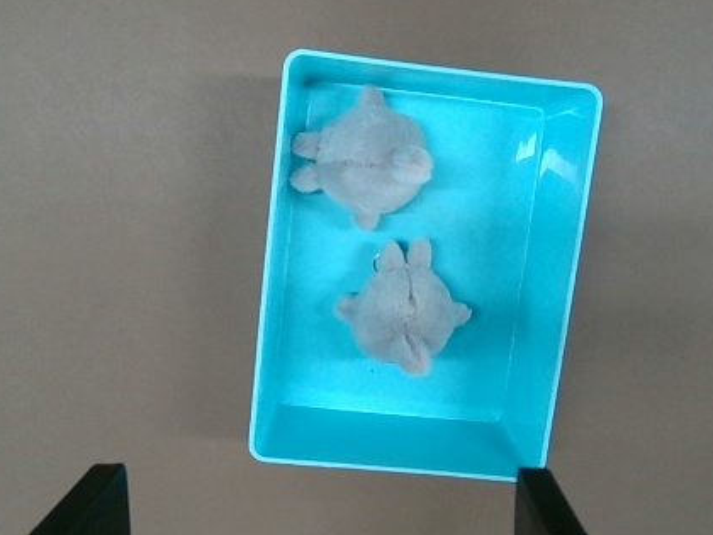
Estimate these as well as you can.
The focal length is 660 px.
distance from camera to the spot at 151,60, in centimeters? Maybe 57.2 cm.
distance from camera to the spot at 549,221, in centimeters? Maybe 57.1 cm.
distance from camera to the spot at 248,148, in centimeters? Maybe 58.9 cm.
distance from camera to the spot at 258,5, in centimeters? Maybe 56.9 cm.
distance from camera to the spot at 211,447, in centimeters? Maybe 63.2 cm.
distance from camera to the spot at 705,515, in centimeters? Maybe 66.7 cm.
